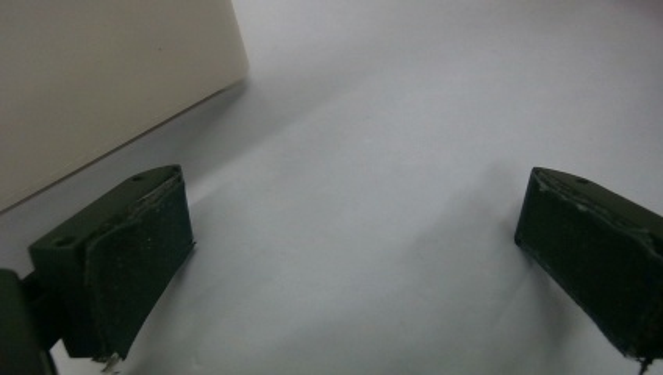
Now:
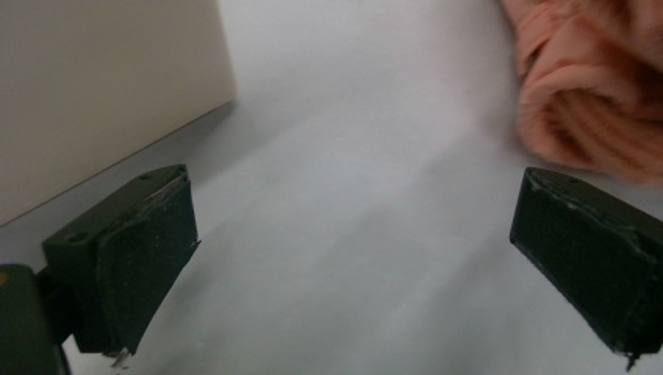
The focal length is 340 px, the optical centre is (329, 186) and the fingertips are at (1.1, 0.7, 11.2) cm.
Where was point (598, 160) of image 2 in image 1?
out of view
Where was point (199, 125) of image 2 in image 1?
[207, 107]
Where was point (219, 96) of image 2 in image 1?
[228, 73]
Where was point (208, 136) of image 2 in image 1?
[217, 120]
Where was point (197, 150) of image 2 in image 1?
[204, 136]
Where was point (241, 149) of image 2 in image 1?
[254, 134]
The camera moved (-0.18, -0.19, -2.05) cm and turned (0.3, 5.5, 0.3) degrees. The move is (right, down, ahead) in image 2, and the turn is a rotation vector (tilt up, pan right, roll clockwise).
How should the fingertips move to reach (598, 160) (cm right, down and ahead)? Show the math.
Match in image 1: out of view, so can't triangulate
Depth: about 12.5 cm
Right of the camera = (x - centre x) * depth / focal length = (598 - 329) * 12.5 / 340 = 9.9 cm
Down from the camera = (y - centre y) * depth / focal length = (160 - 186) * 12.5 / 340 = -1.0 cm
From the fingertips = (right, down, depth) - fingertips = (9.9, -1.0, 12.5) - (1.1, 0.7, 11.2) = (8.8, -1.7, 1.3) cm
Between the fingers? no
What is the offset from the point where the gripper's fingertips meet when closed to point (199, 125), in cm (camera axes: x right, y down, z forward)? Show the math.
Match in image 1: (207, 107)
Lens distortion: small
Corrected for the turn = (207, 107) rotated by (-0.3, -5.5, -0.3) degrees = (168, 106)
Disparity in x = 168 - 199 = -31 px
Pixels from centre = 168 - 329 = -161 px
Depth = (focal length * move right - pixels from centre * move ahead) / disparity = (340 * (-0.18) - (-161) * (-2.05)) / (-31) = (-61.2 - 330.05) / (-31) = -391.25 / (-31) = 12.6 cm
Right of the camera = (x - centre x) * depth / focal length = (199 - 329) * 12.6 / 340 = -4.8 cm
Down from the camera = (y - centre y) * depth / focal length = (125 - 186) * 12.6 / 340 = -2.3 cm
From the fingertips = (right, down, depth) - fingertips = (-4.8, -2.3, 12.6) - (1.1, 0.7, 11.2) = (-5.9, -3.0, 1.4) cm
Between the fingers? no
